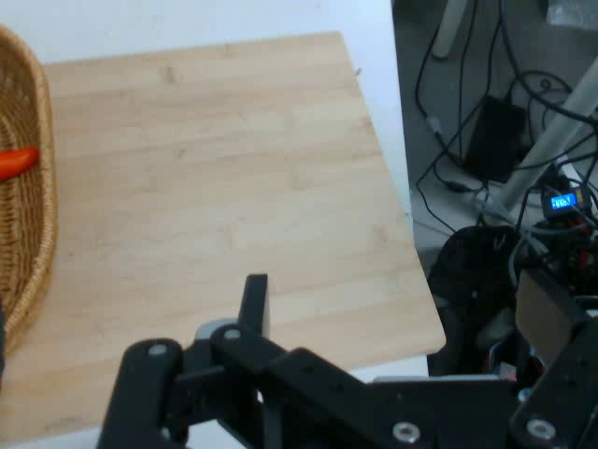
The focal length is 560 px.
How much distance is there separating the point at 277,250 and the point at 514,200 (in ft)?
3.764

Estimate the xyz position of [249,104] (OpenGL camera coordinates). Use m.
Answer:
(-0.050, 0.120, -0.566)

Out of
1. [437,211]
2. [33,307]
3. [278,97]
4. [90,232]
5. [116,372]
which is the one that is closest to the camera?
[33,307]

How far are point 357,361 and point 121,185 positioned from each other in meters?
0.259

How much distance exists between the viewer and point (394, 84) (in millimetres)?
603

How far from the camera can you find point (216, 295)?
1.546 feet

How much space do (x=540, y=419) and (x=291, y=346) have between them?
14.53 inches

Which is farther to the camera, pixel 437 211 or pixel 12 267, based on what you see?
pixel 437 211

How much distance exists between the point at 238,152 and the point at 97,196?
13.3cm

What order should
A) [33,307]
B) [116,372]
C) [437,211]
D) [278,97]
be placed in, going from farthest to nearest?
[437,211] > [278,97] > [116,372] > [33,307]

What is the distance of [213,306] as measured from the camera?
46.6 cm

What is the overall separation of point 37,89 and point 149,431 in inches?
16.67

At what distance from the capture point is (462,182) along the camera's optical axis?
1.611 m

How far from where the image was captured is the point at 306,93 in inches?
22.81

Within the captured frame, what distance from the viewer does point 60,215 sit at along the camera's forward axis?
49.3 centimetres

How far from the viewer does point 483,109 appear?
5.573ft

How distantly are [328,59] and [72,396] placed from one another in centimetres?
40.5

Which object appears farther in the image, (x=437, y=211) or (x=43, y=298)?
(x=437, y=211)

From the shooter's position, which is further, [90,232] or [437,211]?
[437,211]

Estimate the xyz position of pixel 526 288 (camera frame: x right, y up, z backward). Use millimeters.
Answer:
(72, -21, -180)

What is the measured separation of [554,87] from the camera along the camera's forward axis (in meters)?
1.760

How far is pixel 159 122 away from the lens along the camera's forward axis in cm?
54.7

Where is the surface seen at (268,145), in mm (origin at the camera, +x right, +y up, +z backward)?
(-30, 76, -546)
